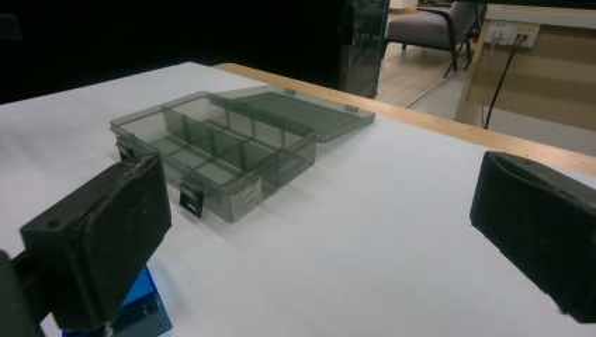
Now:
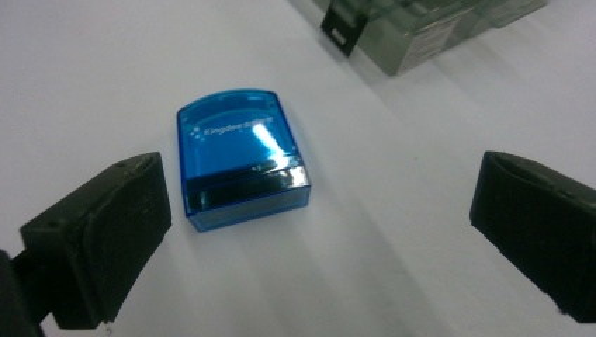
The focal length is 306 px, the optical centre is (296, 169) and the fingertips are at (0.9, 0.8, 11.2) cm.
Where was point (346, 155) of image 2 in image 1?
[200, 282]
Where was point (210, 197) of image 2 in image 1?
out of view
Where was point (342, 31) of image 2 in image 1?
[192, 203]
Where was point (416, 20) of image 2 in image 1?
[227, 188]
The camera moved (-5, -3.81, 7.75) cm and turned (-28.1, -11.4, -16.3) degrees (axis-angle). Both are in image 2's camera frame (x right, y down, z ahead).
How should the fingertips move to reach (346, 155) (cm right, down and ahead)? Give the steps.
In image 1: (200, 282)
Lens distortion: small
With the camera's turn undone = (200, 282) rotated by (28.1, 11.4, 16.3) degrees = (262, 106)
Parallax in x = 262 - 346 = -84 px
Pixels from centre = 262 - 296 = -34 px
Depth = (focal length · move right - pixels from centre · move ahead) / parallax = (306 · (-5) - (-34) · 7.75) / (-84) = (-1530 - (-263.5)) / (-84) = -1266.5 / (-84) = 15.1 cm
Right of the camera = (x - centre x) · depth / focal length = (346 - 296) · 15.1 / 306 = 2.5 cm
Down from the camera = (y - centre y) · depth / focal length = (155 - 169) · 15.1 / 306 = -0.7 cm
From the fingertips = (right, down, depth) - fingertips = (2.5, -0.7, 15.1) - (0.9, 0.8, 11.2) = (1.6, -1.5, 3.9) cm
If I closed now, would that point be between the fingertips? no
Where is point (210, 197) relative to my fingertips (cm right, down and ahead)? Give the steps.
In image 1: out of view, so can't triangulate
Depth by eye ≈ 11.9 cm
Right of the camera = (x - centre x) · depth / focal length = (210 - 296) · 11.9 / 306 = -3.3 cm
Down from the camera = (y - centre y) · depth / focal length = (197 - 169) · 11.9 / 306 = 1.1 cm
From the fingertips = (right, down, depth) - fingertips = (-3.3, 1.1, 11.9) - (0.9, 0.8, 11.2) = (-4.2, 0.3, 0.7) cm
If I closed now, would that point be between the fingertips? maybe
